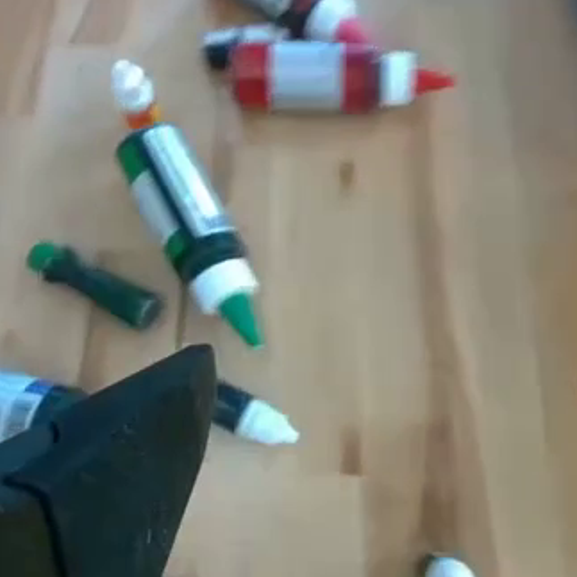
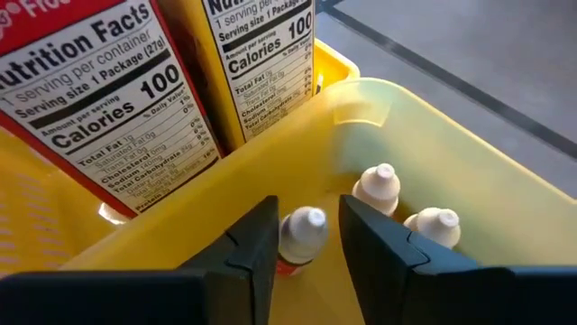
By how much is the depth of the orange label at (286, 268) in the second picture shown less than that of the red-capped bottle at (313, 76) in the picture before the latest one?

18.4 centimetres

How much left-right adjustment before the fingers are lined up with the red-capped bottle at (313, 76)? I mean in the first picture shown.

3.7 centimetres to the left

